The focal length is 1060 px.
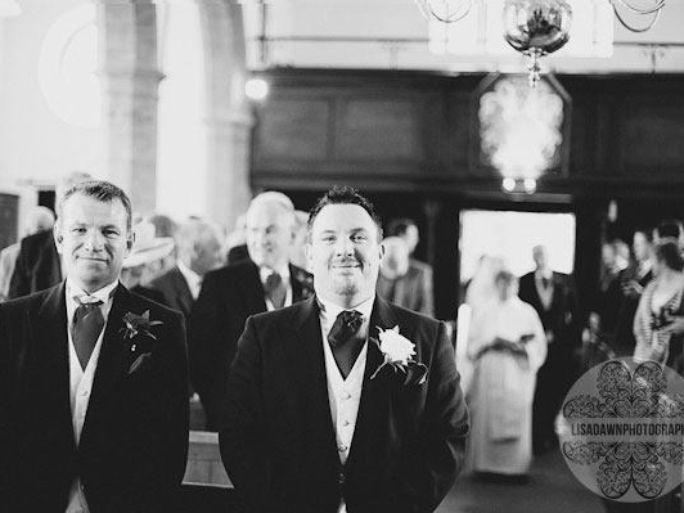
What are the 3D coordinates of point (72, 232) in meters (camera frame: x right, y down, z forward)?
(-0.84, -0.08, 3.29)

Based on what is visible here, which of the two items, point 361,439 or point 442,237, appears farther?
point 442,237

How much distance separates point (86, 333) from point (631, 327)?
700 centimetres

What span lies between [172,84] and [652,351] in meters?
11.5

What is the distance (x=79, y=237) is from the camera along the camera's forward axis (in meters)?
3.29

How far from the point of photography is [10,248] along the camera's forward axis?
672 cm

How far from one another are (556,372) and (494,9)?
25.5 feet

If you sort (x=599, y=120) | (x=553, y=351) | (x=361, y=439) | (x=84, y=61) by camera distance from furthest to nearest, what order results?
(x=84, y=61) > (x=599, y=120) > (x=553, y=351) > (x=361, y=439)

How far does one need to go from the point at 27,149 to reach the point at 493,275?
10.9m

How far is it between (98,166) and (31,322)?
8.54 m

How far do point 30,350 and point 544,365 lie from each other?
25.6 ft

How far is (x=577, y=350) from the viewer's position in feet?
35.5

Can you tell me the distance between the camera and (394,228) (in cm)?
1077

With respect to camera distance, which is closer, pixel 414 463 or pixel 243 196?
pixel 414 463

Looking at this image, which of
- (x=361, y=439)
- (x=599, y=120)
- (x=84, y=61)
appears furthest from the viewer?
(x=84, y=61)

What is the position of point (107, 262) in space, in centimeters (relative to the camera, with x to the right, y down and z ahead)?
(-73, 2, 331)

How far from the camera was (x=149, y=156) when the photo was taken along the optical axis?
1091 cm

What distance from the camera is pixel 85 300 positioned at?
131 inches

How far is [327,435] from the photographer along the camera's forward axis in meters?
3.22

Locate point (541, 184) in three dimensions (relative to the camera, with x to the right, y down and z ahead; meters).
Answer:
(2.79, -1.01, 14.80)

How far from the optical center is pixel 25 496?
3240mm

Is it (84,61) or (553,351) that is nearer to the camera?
(553,351)

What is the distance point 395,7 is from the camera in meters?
16.4
